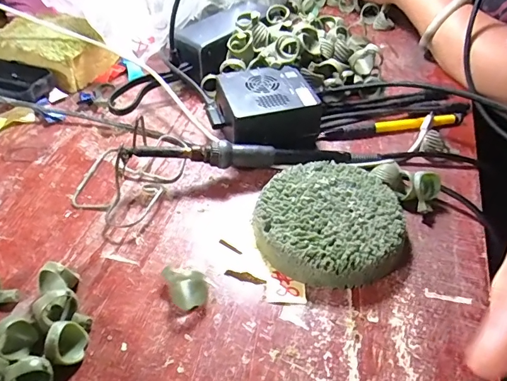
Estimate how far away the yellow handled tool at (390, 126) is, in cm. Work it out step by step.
Edge pixels: (319, 135), (463, 119)
Physical size across the line of sight ≈ 13.7 cm
Apparent size = sqrt((463 - 319)^2 + (135 - 119)^2) = 145 px
Focal length ≈ 410 px
Distance from the camera = focal length * physical size / apparent size = 410 * 13.7 / 145 = 38.7 cm
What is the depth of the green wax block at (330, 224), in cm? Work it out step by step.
Edge pixels: (251, 224), (406, 224)
Physical size across the line of sight ≈ 11.1 cm
Apparent size = 406 - 251 = 155 px
Distance from the camera = focal length * physical size / apparent size = 410 * 11.1 / 155 = 29.4 cm
